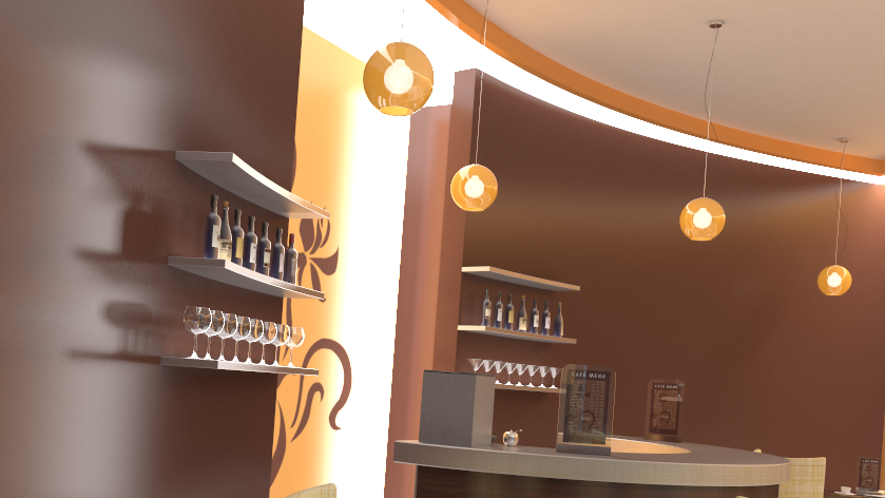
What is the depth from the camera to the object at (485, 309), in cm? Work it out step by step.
Edges: (487, 289), (484, 326)
Physical size across the view: about 28.5 cm
Size in pixels = sqrt((487 - 484)^2 + (326 - 289)^2) = 37 px
Focal length: about 940 px
Distance = focal length * physical size / size in pixels = 940 * 28.5 / 37 = 724.1 cm
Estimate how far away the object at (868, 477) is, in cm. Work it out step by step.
Edges: (866, 457), (863, 494)
Physical size across the view: about 32.1 cm
Size in pixels = sqrt((866 - 863)^2 + (494 - 457)^2) = 37 px
Distance = focal length * physical size / size in pixels = 940 * 32.1 / 37 = 815.5 cm
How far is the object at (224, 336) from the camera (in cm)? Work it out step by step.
Edges: (233, 313), (220, 360)
Physical size across the view: about 22.7 cm
Size in pixels = sqrt((233 - 220)^2 + (360 - 313)^2) = 49 px
Distance = focal length * physical size / size in pixels = 940 * 22.7 / 49 = 435.5 cm
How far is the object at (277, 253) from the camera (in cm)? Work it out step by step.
Edges: (281, 227), (276, 279)
Physical size across the view: about 26.9 cm
Size in pixels = sqrt((281 - 276)^2 + (279 - 227)^2) = 52 px
Distance = focal length * physical size / size in pixels = 940 * 26.9 / 52 = 486.3 cm
